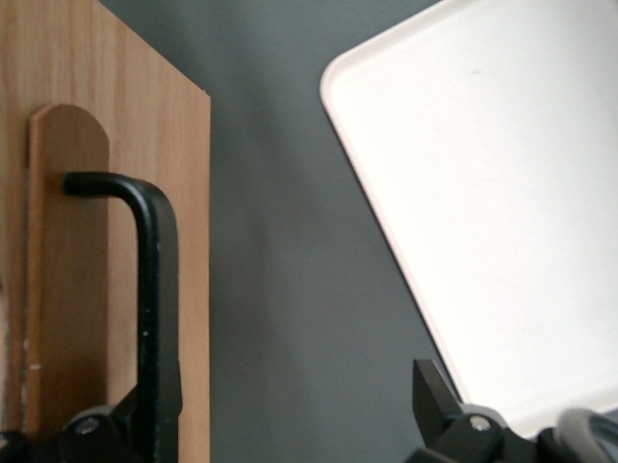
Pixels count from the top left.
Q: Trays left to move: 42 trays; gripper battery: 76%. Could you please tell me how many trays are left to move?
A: There are 42 trays left to move.
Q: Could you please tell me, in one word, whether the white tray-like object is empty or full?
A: Empty
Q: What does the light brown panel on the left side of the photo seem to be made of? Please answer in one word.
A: Wood
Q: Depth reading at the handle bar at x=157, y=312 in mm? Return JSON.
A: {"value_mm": 116}
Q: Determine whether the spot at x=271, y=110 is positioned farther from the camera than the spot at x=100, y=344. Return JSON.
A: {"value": true}
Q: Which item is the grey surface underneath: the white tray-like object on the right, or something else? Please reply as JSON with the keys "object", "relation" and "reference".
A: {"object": "grey surface", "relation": "under", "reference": "white tray-like object"}
